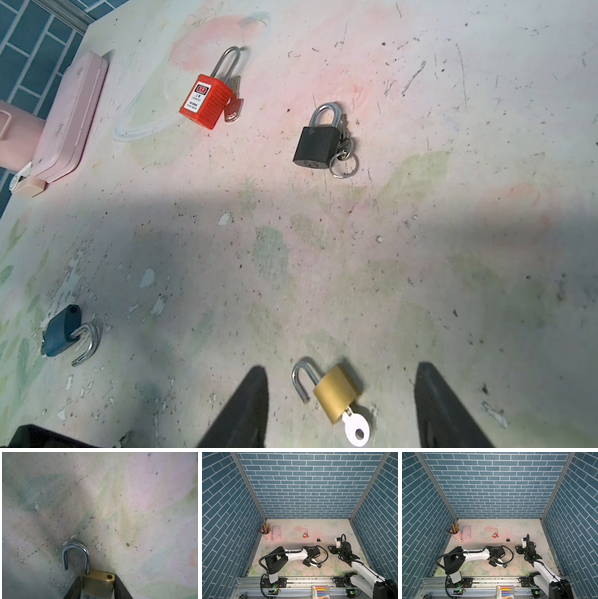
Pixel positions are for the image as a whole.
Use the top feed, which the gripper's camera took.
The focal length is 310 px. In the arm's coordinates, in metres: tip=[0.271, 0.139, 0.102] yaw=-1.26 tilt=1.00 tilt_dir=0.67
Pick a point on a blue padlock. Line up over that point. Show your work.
Blue padlock: at (65, 332)
Where the gripper would land: (416, 370)
Gap right in the image ≈ -0.347 m
Gap up in the image ≈ 0.029 m
Image right, in the arm's axes = (cos(yaw), sin(yaw)) = (cos(-1.26), sin(-1.26)) = (0.306, -0.952)
Image up, in the arm's axes = (-sin(yaw), cos(yaw)) = (0.952, 0.306)
Move = gap right * image right + gap up * image up = -0.347 * (0.306, -0.952) + 0.029 * (0.952, 0.306) = (-0.079, 0.339) m
New position = tip + move = (0.271, 0.139) + (-0.079, 0.339) = (0.192, 0.478) m
Distance to move = sqrt((-0.079)^2 + 0.339^2) = 0.348 m
Lined up before moving (within 0.02 m)? 0.348 >= 0.02, so no
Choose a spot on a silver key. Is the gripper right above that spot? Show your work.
Silver key: at (355, 430)
Where the gripper would land: (416, 370)
Gap right in the image ≈ -0.036 m
Gap up in the image ≈ -0.027 m
Image right, in the arm's axes = (cos(yaw), sin(yaw)) = (cos(-1.26), sin(-1.26)) = (0.306, -0.952)
Image up, in the arm's axes = (-sin(yaw), cos(yaw)) = (0.952, 0.306)
Move = gap right * image right + gap up * image up = -0.036 * (0.306, -0.952) + (-0.027) * (0.952, 0.306) = (-0.037, 0.026) m
New position = tip + move = (0.271, 0.139) + (-0.037, 0.026) = (0.234, 0.165) m
Distance to move = sqrt((-0.037)^2 + 0.026^2) = 0.045 m
Lined up (within 0.02 m)? 0.045 >= 0.02, so no
